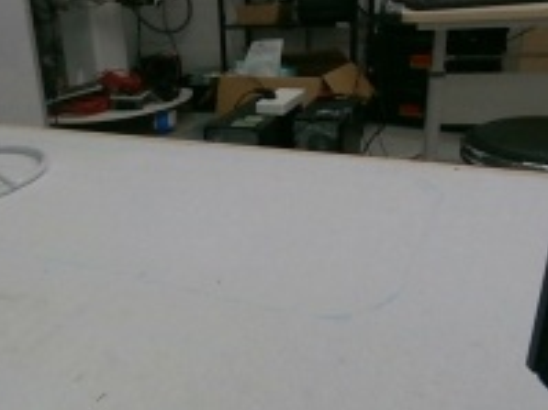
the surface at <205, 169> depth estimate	16.6 in
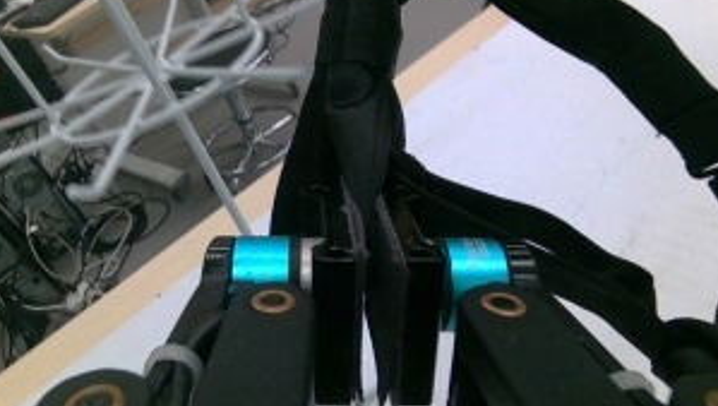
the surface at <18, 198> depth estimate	57.0 in
